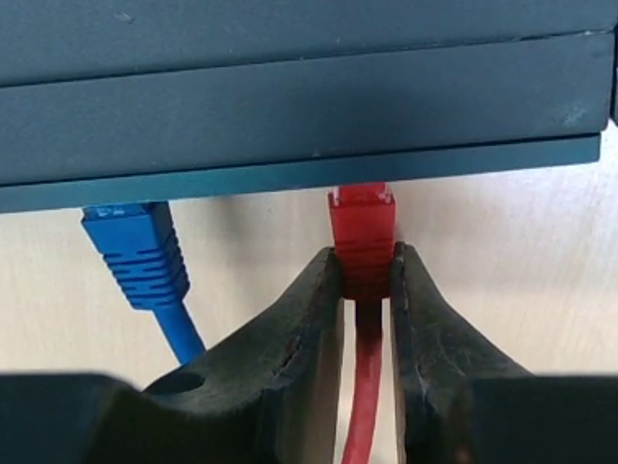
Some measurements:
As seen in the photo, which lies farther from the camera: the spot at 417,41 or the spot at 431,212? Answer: Measured from the camera, the farther of the spot at 417,41 and the spot at 431,212 is the spot at 431,212.
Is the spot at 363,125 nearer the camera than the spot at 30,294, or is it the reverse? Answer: Checking the spot at 363,125 against the spot at 30,294, the one with less depth is the spot at 363,125.
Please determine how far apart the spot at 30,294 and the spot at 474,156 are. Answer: The distance from the spot at 30,294 to the spot at 474,156 is 4.9 inches.
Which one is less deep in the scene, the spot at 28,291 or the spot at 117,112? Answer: In the depth comparison of the spot at 28,291 and the spot at 117,112, the closer one is the spot at 117,112.
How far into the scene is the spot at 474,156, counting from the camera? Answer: The scene depth at the spot at 474,156 is 3.8 inches.
